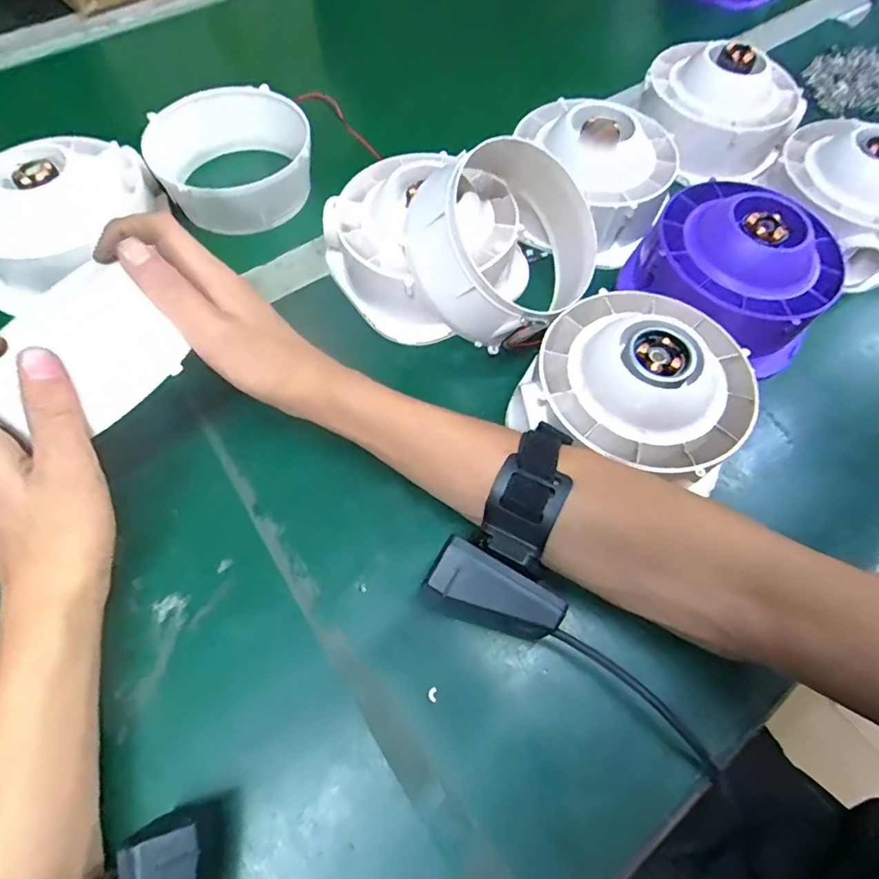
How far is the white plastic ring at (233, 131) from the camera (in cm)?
42.5
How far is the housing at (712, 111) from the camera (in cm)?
47.4
